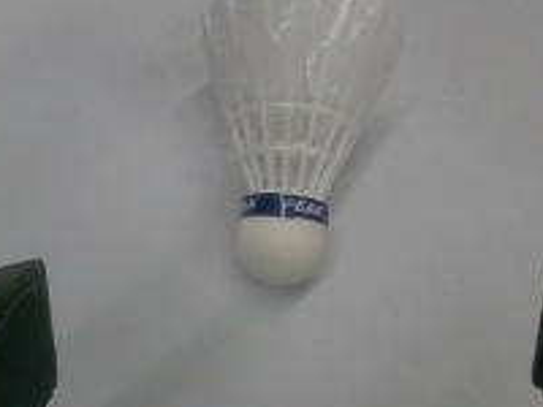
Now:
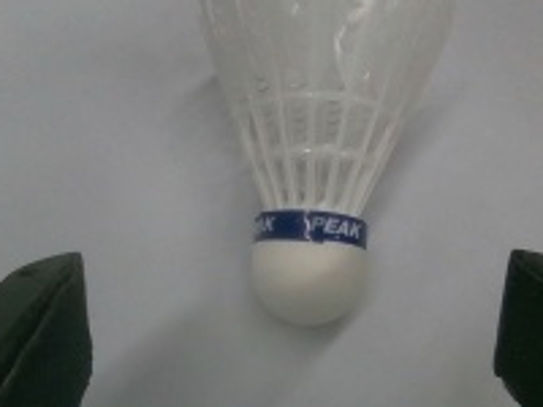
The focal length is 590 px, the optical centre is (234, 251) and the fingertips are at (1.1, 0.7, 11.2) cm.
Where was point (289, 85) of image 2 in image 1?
[271, 96]
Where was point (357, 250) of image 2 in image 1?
[320, 226]
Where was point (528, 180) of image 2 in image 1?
[465, 179]
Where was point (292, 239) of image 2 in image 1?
[270, 215]
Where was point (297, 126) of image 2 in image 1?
[276, 128]
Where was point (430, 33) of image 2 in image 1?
[381, 60]
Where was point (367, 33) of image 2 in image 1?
[332, 59]
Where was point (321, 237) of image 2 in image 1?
[292, 214]
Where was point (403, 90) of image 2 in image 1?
[358, 104]
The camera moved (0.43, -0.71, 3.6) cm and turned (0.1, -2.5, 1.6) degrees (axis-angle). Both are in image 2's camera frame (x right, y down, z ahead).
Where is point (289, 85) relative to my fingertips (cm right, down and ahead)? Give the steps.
Same point in image 1: (271, 96)
Lens distortion: small, but the parallax is too slight for a reliable depth
Depth by eye ~ 12.3 cm
Right of the camera = (x - centre x) * depth / focal length = (289 - 234) * 12.3 / 590 = 1.1 cm
Down from the camera = (y - centre y) * depth / focal length = (85 - 251) * 12.3 / 590 = -3.5 cm
From the fingertips = (right, down, depth) - fingertips = (1.1, -3.5, 12.3) - (1.1, 0.7, 11.2) = (0.0, -4.2, 1.1) cm
Is that point where the fingertips would close? no
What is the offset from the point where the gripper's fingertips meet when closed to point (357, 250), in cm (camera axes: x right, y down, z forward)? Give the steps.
Same point in image 1: (320, 226)
Lens distortion: small
With the camera's turn undone = (320, 226) rotated by (-0.1, 2.5, -1.6) degrees = (346, 224)
Parallax in y = 224 - 250 = -26 px
Pixels from centre = 224 - 251 = -27 px
Depth = (focal length * move down - pixels from centre * move ahead) / parallax = (590 * (-0.71) - (-27) * 3.6) / (-26) = (-418.9 - (-97.2)) / (-26) = -321.7 / (-26) = 12.4 cm
Right of the camera = (x - centre x) * depth / focal length = (357 - 234) * 12.4 / 590 = 2.6 cm
Down from the camera = (y - centre y) * depth / focal length = (250 - 251) * 12.4 / 590 = 0.0 cm
From the fingertips = (right, down, depth) - fingertips = (2.6, 0.0, 12.4) - (1.1, 0.7, 11.2) = (1.5, -0.7, 1.2) cm
Is that point where the fingertips would close? maybe
